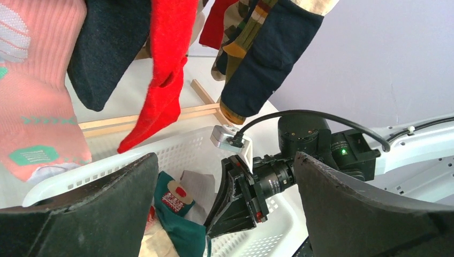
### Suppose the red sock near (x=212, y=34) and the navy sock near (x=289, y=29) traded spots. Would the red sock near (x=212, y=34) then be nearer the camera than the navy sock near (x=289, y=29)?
yes

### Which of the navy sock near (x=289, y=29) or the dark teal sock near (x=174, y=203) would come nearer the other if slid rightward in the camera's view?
the dark teal sock

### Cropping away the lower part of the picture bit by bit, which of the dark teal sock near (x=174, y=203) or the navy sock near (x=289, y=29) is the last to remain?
the navy sock

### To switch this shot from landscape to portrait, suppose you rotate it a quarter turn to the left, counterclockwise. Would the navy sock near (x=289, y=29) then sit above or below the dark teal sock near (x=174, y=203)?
above

